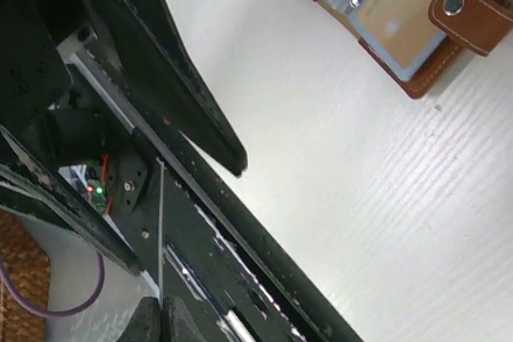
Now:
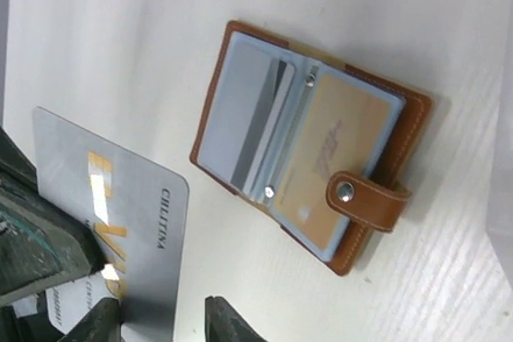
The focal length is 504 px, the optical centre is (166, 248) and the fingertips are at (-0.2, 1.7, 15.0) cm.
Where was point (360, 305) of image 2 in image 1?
[421, 131]
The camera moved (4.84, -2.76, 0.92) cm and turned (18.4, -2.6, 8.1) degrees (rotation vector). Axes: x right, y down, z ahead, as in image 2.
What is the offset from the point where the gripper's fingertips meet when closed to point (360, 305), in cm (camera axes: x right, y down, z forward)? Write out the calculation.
In image 1: (421, 131)
Lens distortion: small
Corrected for the turn = (421, 131) rotated by (-18.4, 2.6, -8.1) degrees = (434, 258)
Shift in x = 434 - 360 = 74 px
Pixels from centre = 434 - 166 = 268 px
Depth = (focal length × move right - pixels from centre × move ahead) / shift = (504 × 4.84 - 268 × 0.92) / 74 = (2439.36 - 246.56) / 74 = 2192.8 / 74 = 29.6 cm
Right of the camera = (x - centre x) × depth / focal length = (360 - 166) × 29.6 / 504 = 11.4 cm
Down from the camera = (y - centre y) × depth / focal length = (305 - 248) × 29.6 / 504 = 3.3 cm
Offset = (right, down, depth) - fingertips = (11.4, 3.3, 29.6) - (-0.2, 1.7, 15.0) = (11.6, 1.6, 14.6) cm
If I closed now, would that point be between the fingertips? no
